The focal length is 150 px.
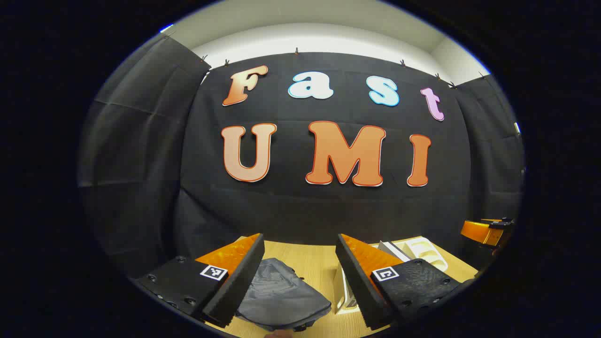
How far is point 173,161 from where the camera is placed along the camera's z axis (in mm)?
651

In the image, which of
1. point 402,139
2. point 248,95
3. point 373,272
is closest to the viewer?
point 373,272

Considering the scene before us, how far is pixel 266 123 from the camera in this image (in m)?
0.663

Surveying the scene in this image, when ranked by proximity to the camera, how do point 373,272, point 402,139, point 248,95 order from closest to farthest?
point 373,272 → point 402,139 → point 248,95

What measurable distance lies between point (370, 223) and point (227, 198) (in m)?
0.764

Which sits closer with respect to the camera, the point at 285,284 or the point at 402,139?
the point at 285,284

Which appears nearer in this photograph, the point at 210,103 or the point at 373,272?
the point at 373,272

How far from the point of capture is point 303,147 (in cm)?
65.5

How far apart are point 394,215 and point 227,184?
87.7 centimetres

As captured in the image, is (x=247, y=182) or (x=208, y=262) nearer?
(x=208, y=262)

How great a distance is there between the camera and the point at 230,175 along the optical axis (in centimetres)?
69.6

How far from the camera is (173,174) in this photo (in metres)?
0.655

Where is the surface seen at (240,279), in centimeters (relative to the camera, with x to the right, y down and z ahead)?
(-3.7, 7.6, 6.5)

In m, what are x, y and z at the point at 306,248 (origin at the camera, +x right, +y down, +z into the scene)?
(0.037, 0.450, 0.689)

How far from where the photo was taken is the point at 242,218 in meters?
0.742

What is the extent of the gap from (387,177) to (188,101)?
1.231 meters

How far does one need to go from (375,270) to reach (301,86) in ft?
2.577

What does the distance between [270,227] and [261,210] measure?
11.9 centimetres

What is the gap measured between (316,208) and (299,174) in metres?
0.201

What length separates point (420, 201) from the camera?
0.579 m

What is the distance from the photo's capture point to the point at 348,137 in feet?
2.033

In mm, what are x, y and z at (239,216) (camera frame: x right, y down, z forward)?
(-325, 278, 742)

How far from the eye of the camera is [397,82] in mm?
520
